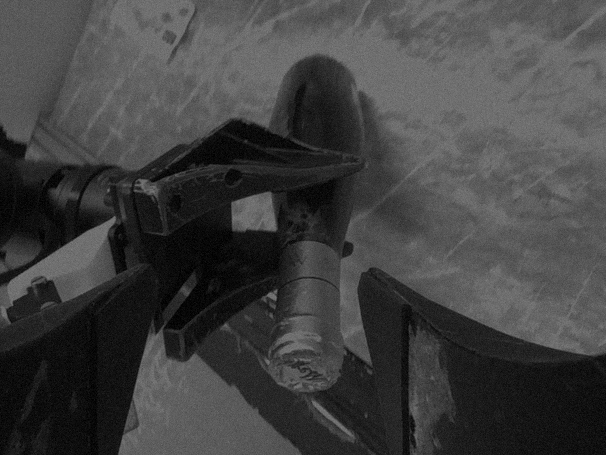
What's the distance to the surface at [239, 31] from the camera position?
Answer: 503 millimeters
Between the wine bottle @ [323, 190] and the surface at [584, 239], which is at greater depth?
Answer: The surface at [584, 239]
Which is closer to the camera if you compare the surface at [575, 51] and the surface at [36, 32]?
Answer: The surface at [575, 51]
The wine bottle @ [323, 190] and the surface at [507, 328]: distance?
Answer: 216 millimeters
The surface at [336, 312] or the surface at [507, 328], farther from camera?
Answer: The surface at [507, 328]
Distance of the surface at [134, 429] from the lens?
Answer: 517 millimeters
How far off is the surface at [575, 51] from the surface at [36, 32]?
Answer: 743 millimeters
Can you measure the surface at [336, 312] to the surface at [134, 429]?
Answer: 471 millimeters
